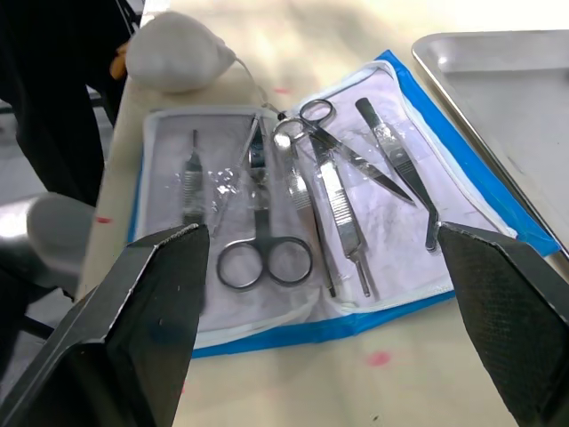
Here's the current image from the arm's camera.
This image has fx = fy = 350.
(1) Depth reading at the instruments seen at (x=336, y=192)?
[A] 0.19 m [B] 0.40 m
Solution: [A] 0.19 m
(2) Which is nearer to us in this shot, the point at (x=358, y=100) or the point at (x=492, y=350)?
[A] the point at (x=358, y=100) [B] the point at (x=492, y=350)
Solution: [B] the point at (x=492, y=350)
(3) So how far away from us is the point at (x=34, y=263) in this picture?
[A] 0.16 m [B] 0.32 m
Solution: [B] 0.32 m
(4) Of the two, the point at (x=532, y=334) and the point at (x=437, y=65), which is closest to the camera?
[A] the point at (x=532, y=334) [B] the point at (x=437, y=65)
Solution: [A] the point at (x=532, y=334)
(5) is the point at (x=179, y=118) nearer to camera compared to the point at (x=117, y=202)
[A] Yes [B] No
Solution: [B] No
